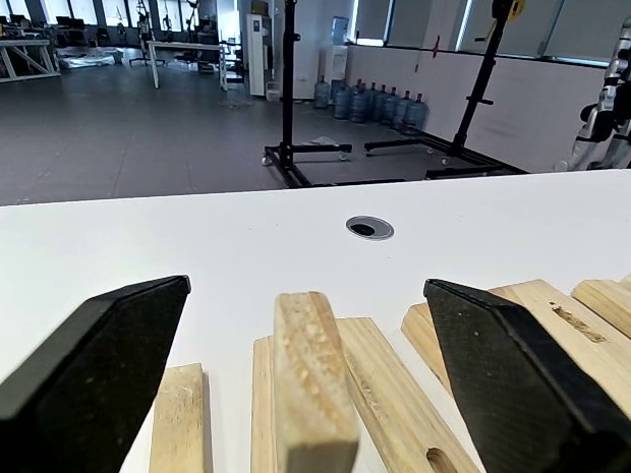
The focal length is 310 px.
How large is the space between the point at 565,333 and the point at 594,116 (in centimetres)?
211.6

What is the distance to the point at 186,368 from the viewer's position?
0.184m

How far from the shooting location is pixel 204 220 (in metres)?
0.366

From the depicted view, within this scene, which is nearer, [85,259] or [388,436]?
[388,436]

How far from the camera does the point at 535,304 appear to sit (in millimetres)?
242

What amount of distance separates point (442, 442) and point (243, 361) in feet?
0.418

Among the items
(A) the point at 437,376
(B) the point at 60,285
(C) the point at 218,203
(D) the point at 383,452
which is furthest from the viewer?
(C) the point at 218,203

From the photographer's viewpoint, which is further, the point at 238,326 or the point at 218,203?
the point at 218,203

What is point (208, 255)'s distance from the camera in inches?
12.09

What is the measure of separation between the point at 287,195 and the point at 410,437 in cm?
34.5

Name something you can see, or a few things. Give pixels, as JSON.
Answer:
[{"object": "short crossbar", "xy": [309, 380]}]

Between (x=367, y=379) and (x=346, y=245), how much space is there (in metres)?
0.183

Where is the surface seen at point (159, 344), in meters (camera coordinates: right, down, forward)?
(-0.040, 0.027, 0.077)

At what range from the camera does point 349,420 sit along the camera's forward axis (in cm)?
7.1

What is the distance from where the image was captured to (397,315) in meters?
0.256

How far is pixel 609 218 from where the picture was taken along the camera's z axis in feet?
1.524

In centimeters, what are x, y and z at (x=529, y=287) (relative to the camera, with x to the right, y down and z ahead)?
(18.1, 4.3, 26.0)

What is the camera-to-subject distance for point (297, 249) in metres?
0.329
